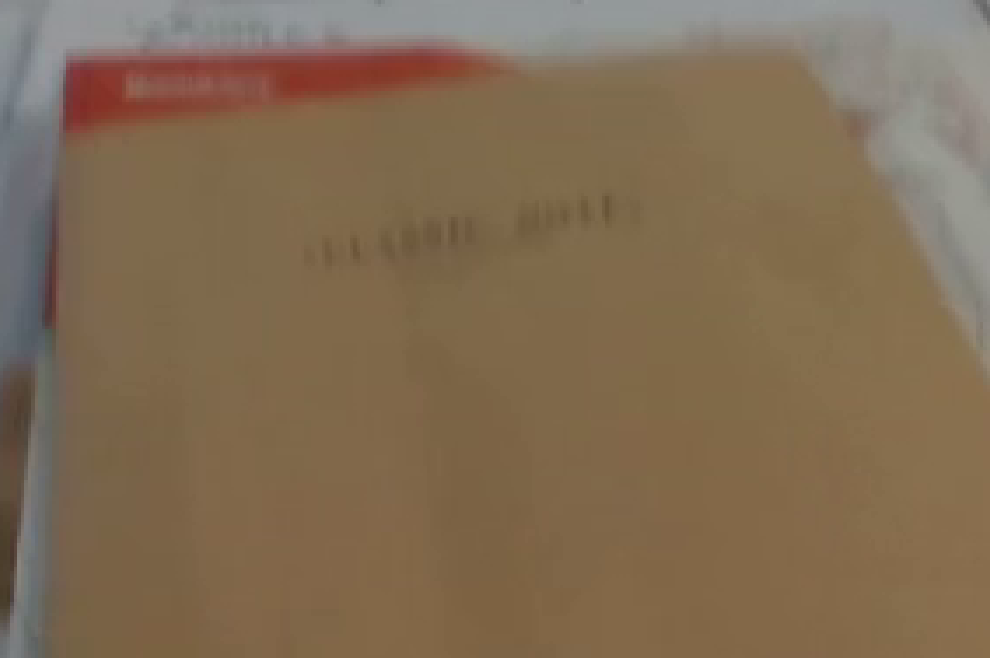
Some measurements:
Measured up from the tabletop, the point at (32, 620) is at 2.8 centimeters.
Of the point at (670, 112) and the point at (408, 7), the point at (408, 7) is lower.
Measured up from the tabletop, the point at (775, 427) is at 3.6 centimeters.
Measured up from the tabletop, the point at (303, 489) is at 3.4 centimeters.
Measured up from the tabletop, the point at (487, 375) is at 3.5 centimeters.
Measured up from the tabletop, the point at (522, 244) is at 3.6 centimeters.
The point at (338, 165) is 3.5 centimeters above the tabletop.
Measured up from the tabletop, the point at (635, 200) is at 3.7 centimeters.
